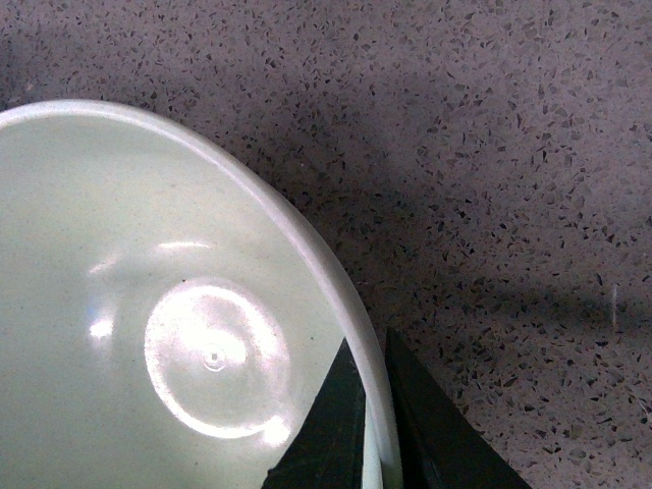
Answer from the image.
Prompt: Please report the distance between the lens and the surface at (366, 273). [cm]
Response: 13.0 centimetres

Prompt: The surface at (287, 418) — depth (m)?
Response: 0.128 metres

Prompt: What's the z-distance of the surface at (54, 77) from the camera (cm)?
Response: 16.7 centimetres

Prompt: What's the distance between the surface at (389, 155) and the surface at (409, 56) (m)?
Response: 0.034 metres

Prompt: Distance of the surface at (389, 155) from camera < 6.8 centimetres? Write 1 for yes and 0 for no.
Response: 0

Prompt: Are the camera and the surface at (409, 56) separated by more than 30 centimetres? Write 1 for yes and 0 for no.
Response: 0

